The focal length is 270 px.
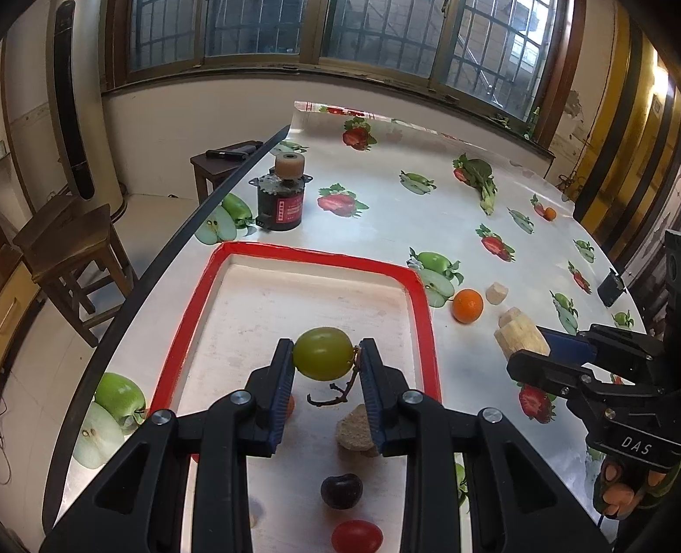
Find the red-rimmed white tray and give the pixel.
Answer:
[317,257]

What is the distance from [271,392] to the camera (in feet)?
0.269

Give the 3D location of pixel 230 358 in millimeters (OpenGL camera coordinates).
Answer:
(-90, -68, -202)

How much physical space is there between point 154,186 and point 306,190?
69.76 inches

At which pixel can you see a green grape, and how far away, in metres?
[323,354], 0.112 metres

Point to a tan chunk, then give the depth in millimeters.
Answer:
(354, 433), 156 millimeters

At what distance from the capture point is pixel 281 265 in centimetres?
27.2

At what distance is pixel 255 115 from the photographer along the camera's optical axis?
1.173 metres

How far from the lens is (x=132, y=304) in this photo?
20.4 centimetres

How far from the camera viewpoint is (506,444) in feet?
0.177

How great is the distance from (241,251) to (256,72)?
126.6 cm

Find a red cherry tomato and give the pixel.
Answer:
(356,537)

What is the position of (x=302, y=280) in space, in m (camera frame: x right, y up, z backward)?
(-0.039, -0.004, -0.273)

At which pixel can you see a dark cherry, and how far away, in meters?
(340, 490), 0.131 meters

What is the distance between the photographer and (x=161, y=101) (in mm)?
1058

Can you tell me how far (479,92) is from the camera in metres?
1.101

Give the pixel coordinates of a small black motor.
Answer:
(279, 202)

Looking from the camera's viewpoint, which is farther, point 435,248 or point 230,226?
point 435,248

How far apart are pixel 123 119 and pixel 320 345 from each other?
6.582ft

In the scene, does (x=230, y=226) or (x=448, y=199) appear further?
(x=448, y=199)

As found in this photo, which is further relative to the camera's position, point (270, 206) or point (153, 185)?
point (153, 185)

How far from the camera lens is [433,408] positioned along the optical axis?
0.243 feet

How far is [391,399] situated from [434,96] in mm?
1386
